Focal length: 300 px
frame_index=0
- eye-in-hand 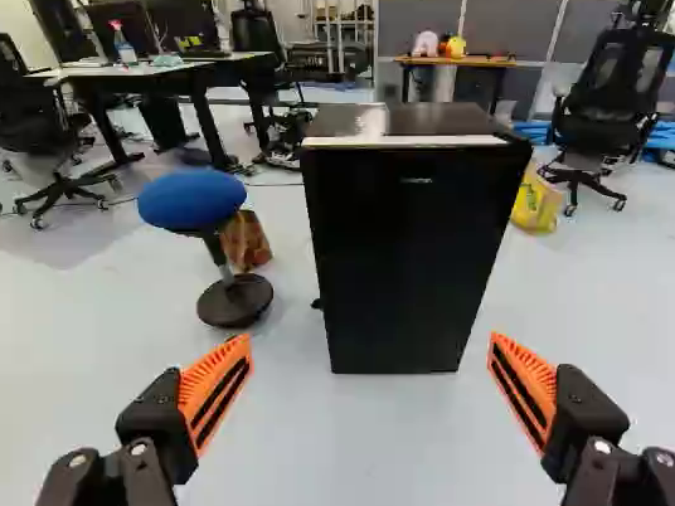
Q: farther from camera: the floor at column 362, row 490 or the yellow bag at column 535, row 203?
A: The yellow bag.
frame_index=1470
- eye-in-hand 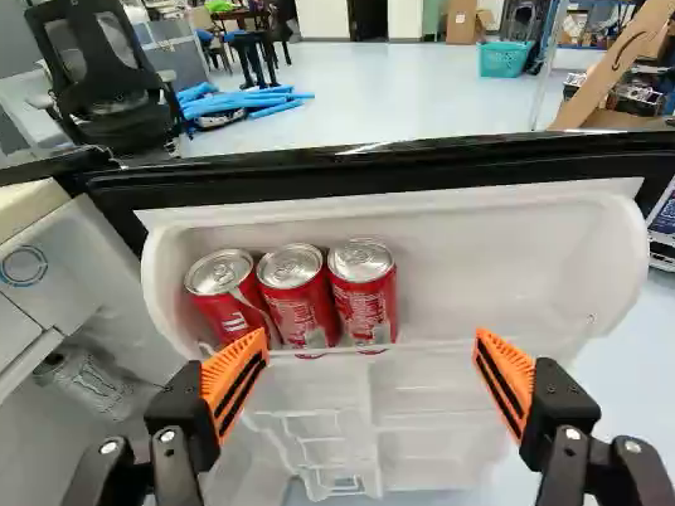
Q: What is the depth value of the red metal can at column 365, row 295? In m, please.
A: 0.23 meters.
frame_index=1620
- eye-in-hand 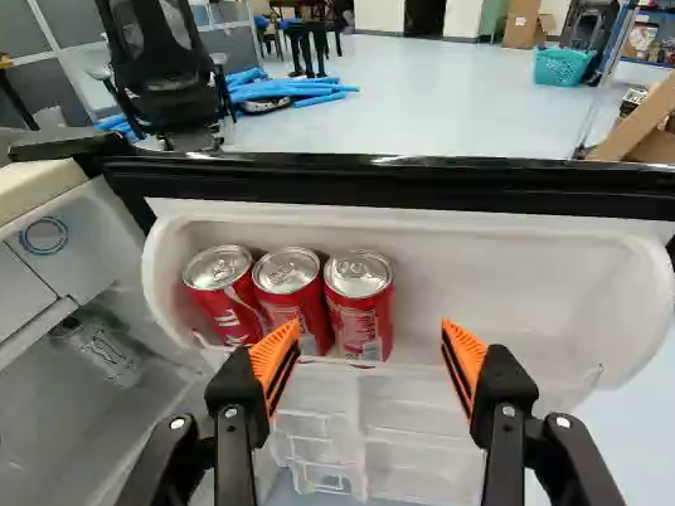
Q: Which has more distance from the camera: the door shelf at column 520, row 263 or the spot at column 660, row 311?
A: The door shelf at column 520, row 263.
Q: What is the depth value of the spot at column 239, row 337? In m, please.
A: 0.27 meters.
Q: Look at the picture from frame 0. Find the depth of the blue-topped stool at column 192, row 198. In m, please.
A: 0.94 meters.
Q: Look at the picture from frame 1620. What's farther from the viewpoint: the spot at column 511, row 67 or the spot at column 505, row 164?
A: The spot at column 511, row 67.
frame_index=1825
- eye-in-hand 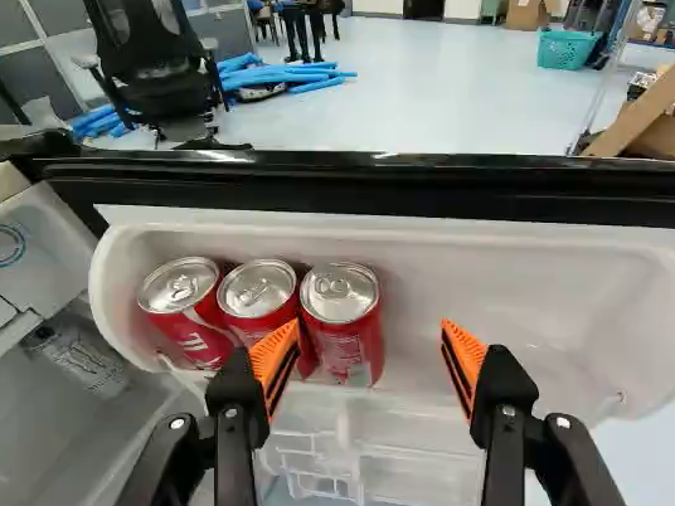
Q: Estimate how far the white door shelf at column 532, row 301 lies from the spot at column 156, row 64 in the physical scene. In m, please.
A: 1.93 meters.
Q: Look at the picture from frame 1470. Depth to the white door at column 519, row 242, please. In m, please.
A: 0.25 meters.
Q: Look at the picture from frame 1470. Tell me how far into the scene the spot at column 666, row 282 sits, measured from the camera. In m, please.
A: 1.03 meters.
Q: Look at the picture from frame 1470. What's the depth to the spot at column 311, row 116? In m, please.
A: 2.97 meters.
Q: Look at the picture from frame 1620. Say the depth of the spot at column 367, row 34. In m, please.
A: 6.48 meters.
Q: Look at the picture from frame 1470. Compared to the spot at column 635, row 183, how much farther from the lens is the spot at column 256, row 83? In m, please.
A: 3.47 meters.
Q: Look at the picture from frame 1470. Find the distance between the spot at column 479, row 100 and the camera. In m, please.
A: 2.88 meters.
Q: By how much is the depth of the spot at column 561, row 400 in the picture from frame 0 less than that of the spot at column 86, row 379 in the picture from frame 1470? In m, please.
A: 0.34 meters.
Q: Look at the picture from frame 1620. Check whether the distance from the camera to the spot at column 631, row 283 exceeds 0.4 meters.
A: No.
